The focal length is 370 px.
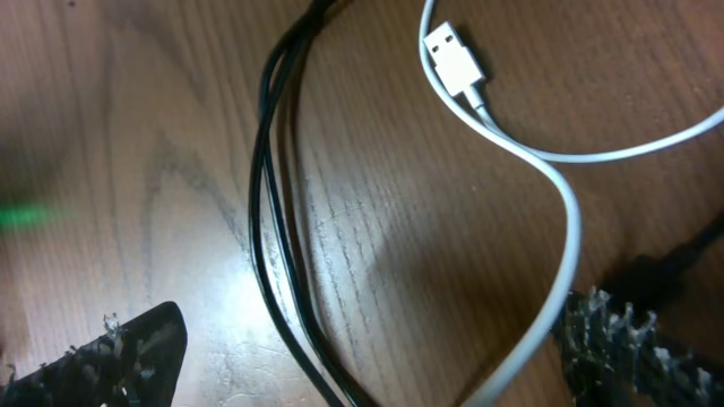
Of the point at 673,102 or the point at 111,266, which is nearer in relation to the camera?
the point at 673,102

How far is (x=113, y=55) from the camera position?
0.20m

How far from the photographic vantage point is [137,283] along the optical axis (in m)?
0.19

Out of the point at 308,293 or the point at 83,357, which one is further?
the point at 308,293

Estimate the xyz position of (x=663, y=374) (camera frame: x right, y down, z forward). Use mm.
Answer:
(52, 29, 62)

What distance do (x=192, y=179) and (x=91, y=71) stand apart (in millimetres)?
93

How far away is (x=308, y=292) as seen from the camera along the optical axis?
0.16 meters

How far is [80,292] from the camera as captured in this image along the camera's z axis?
0.20 meters

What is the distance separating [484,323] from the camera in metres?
0.14

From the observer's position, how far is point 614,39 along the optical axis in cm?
12.9

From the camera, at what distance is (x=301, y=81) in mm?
164

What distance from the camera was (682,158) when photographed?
0.12 m

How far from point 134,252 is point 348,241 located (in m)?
0.12

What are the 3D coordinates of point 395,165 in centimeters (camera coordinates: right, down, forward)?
(1.5, -1.5, 15.1)

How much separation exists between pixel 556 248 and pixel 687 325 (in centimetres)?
4.6

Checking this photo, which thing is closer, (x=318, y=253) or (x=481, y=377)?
(x=481, y=377)

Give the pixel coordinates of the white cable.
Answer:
(572, 221)

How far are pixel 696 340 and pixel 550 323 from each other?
6.8 cm
